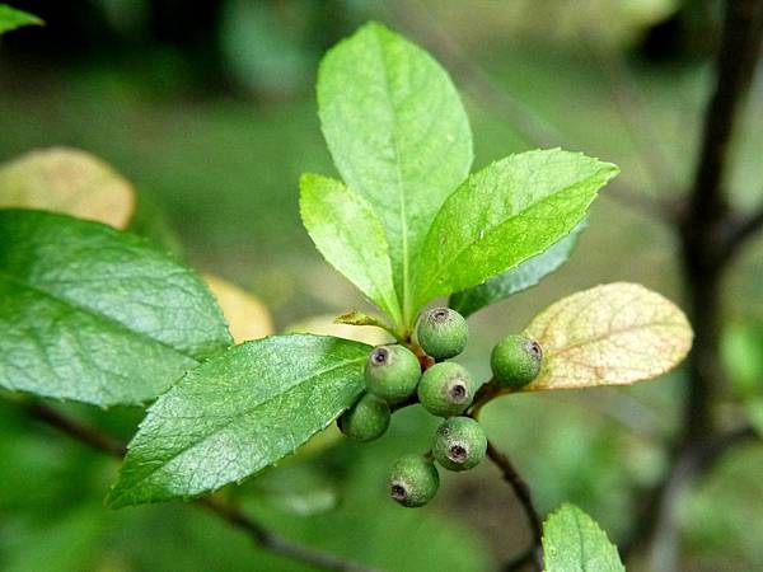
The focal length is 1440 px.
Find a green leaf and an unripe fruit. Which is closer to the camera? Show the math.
Green leaf: pixel (394, 135), depth ~ 23.0 cm
Unripe fruit: pixel (392, 373), depth ~ 19.3 cm
Compare the depths: 19.3 < 23.0
Closer: unripe fruit
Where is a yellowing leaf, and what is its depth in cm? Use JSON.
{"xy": [608, 337], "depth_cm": 21.8}
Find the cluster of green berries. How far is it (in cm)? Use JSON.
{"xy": [435, 397], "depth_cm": 19.3}
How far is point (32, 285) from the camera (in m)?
0.230
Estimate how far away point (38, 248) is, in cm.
23.2
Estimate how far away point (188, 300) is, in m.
0.218
